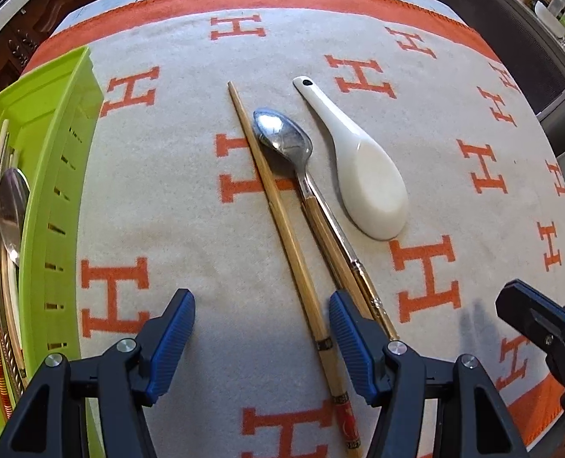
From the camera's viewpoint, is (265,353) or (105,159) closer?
(265,353)

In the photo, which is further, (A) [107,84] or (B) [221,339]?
(A) [107,84]

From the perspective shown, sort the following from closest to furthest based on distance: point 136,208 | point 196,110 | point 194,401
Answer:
point 194,401
point 136,208
point 196,110

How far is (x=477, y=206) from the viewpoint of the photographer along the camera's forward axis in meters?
0.153

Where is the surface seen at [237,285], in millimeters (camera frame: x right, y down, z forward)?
(-22, 28, 127)

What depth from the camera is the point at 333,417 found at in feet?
0.366

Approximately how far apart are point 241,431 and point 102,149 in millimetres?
192

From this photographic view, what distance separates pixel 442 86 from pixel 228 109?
19.3 cm

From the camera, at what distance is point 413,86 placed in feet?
0.583

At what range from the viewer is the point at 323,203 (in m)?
0.139

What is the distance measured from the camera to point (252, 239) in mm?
133

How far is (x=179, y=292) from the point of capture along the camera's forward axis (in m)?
0.112

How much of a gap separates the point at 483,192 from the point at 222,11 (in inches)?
11.09

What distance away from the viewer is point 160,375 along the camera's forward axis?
6.8 cm

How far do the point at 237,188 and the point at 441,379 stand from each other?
0.130m

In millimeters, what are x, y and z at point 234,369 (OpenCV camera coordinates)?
(-22, 69, 115)

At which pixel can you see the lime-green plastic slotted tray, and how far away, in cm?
(58, 178), 10.4 cm

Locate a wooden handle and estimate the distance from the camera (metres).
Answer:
[330,244], 0.132 metres

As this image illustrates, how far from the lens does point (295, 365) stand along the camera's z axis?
118mm

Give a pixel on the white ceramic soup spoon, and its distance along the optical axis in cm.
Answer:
(368,182), 13.0 cm
